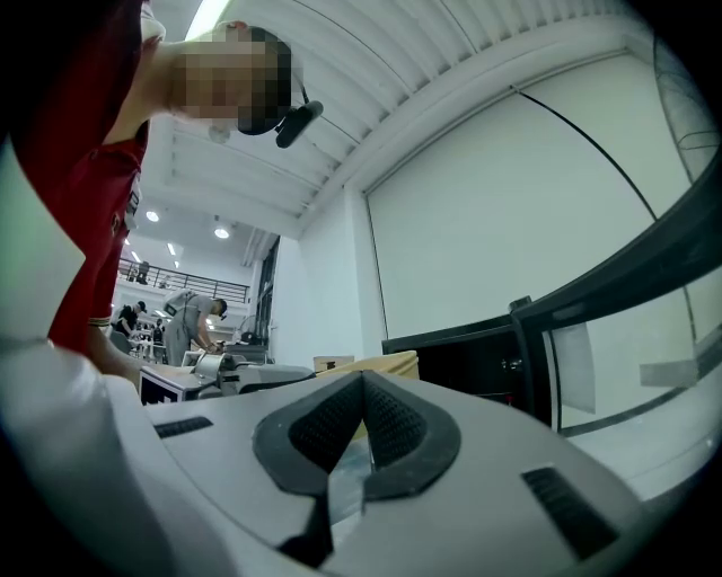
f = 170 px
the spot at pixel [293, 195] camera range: 6.9 ft
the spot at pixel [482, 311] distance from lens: 2.6 ft
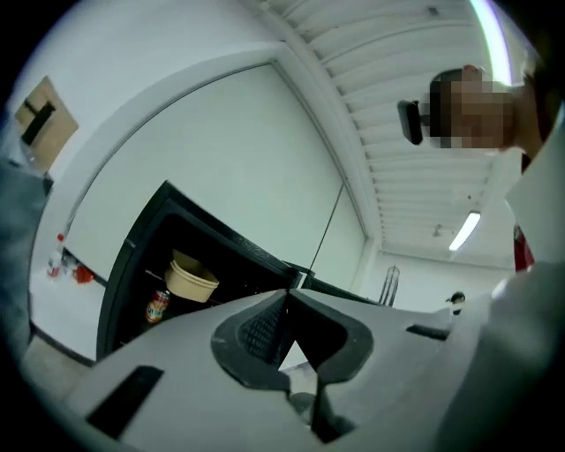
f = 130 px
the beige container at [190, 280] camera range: 0.7 ft
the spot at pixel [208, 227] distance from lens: 0.7 ft
